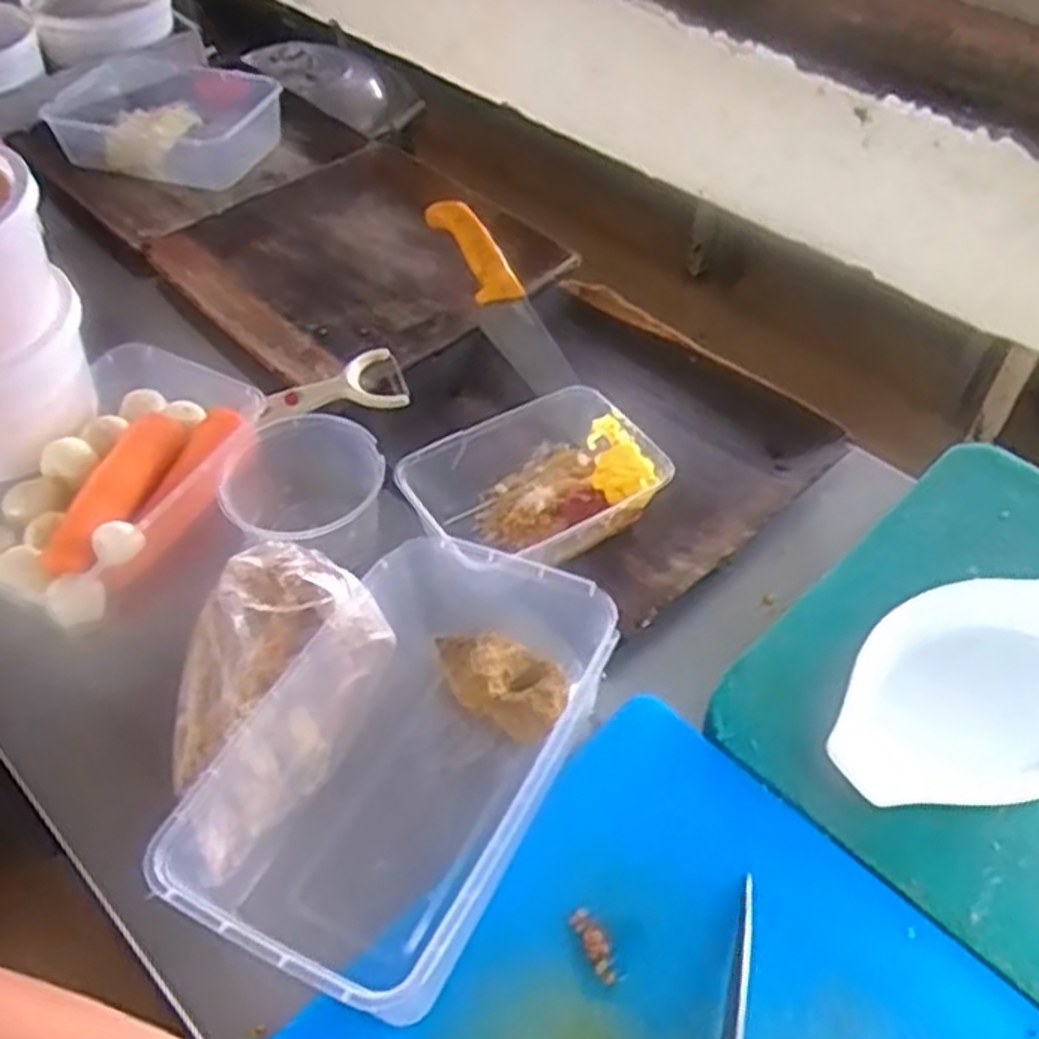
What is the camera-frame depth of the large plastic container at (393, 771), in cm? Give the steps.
Edges: (505, 553), (278, 969)
True size parallel to the image plane ≈ 26.9 cm
Size in pixels = √((505 - 278)² + (969 - 553)²) = 474 px
Focal length ≈ 950 px
Distance = focal length · true size / size in pixels = 950 · 26.9 / 474 = 53.9 cm
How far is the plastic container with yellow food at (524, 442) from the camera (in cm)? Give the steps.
Edges: (427, 532), (646, 436)
True size parallel to the image plane ≈ 17.1 cm
Size in pixels = √((646 - 427)² + (532 - 436)²) = 239 px
Distance = focal length · true size / size in pixels = 950 · 17.1 / 239 = 68.0 cm
